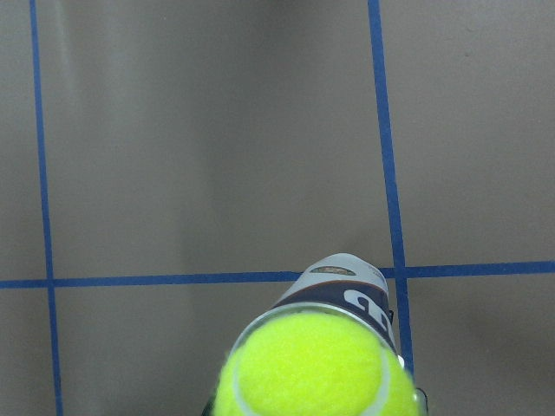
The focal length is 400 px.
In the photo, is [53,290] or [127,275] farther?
[53,290]

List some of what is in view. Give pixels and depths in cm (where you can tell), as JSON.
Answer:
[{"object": "holder", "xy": [347, 285]}, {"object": "tennis ball", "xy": [312, 369], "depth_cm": 13.7}]

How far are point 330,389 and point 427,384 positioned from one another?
273mm

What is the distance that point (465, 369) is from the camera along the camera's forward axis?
349mm

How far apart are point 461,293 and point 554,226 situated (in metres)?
0.09

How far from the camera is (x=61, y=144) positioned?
0.47 m

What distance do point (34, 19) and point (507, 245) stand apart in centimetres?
57.5

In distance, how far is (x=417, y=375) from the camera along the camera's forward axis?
1.182 feet

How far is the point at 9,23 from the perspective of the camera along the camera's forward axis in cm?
49.6

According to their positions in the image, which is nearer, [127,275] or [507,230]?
[507,230]

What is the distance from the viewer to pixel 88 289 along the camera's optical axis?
46.4 centimetres

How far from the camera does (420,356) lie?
35.9cm

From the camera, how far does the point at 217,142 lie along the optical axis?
1.364ft

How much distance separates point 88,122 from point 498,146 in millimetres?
426

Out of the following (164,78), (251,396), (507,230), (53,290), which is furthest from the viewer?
(53,290)

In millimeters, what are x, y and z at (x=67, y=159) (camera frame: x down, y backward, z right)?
(-55, -471, -248)

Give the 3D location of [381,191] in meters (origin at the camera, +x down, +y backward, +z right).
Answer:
(-0.014, -0.368, 0.095)

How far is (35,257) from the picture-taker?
1.594ft
